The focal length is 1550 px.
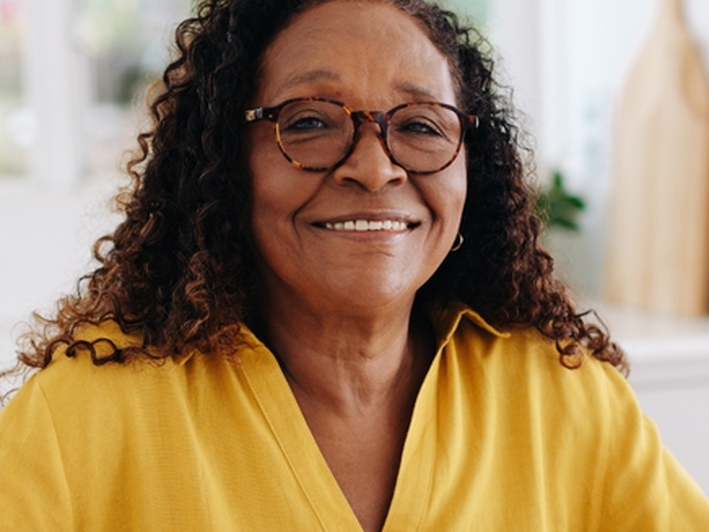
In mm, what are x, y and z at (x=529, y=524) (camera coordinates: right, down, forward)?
(156, 230, 1365)

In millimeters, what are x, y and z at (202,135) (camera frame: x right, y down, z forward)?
(-138, -117, 1418)

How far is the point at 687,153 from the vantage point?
2.62 meters

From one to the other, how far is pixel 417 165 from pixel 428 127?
37 mm

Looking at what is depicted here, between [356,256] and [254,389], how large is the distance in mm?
146

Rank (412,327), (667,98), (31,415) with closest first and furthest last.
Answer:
(31,415) → (412,327) → (667,98)

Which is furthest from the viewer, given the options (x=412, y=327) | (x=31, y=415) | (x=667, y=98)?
(x=667, y=98)

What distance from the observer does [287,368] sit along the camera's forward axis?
142cm

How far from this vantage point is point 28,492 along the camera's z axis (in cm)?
124

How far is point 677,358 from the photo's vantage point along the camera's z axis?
234 centimetres

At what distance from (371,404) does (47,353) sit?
0.30 m

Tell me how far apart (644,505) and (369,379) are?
0.91ft

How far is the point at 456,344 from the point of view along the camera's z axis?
1479mm

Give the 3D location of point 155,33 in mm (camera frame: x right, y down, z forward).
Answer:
(-383, -445, 3024)

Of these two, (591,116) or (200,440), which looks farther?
(591,116)

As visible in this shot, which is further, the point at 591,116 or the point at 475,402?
the point at 591,116

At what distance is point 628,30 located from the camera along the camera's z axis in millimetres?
2952

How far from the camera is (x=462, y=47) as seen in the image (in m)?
1.51

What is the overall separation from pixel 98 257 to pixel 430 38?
14.7 inches

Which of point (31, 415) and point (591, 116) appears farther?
point (591, 116)

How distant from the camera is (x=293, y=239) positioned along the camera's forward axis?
1370 mm

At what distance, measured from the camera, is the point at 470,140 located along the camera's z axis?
155cm

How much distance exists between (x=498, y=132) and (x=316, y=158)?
0.27 metres
